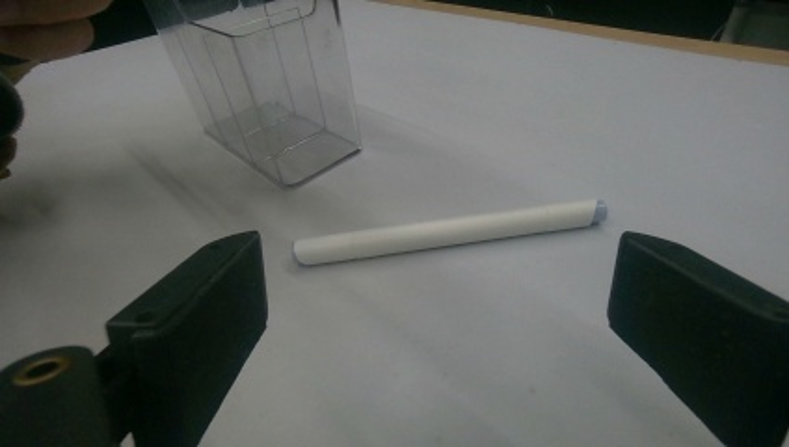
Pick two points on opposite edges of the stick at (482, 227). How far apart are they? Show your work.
Actual span: about 14.3 cm
Opposite edges: (295, 254), (604, 210)
Span in pixels = sqrt((604 - 295)^2 + (254 - 210)^2) = 312 px
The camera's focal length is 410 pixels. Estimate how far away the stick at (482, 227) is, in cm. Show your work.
Distance = focal length * actual span / span in pixels = 410 * 14.3 / 312 = 18.8 cm
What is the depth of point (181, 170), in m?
0.267
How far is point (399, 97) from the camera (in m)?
0.325
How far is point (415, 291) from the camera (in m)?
0.172
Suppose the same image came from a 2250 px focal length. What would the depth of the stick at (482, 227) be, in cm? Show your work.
Distance = focal length * actual span / span in pixels = 2250 * 14.3 / 312 = 103.1 cm
